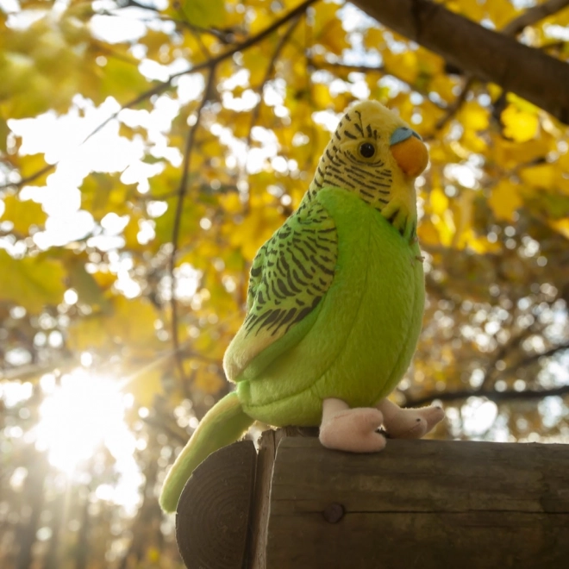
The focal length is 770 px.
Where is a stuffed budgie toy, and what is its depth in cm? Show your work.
Pixel: (333, 304)
Opposite edges: (174, 508), (402, 121)
Size in pixels = √((402 − 174)² + (508 − 121)²) = 449 px
Physical size ≈ 19.5 cm
Depth = focal length × physical size / size in pixels = 770 × 19.5 / 449 = 33.4 cm
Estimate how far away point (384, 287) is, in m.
0.328
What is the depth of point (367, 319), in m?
0.324
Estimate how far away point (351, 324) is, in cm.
32.3
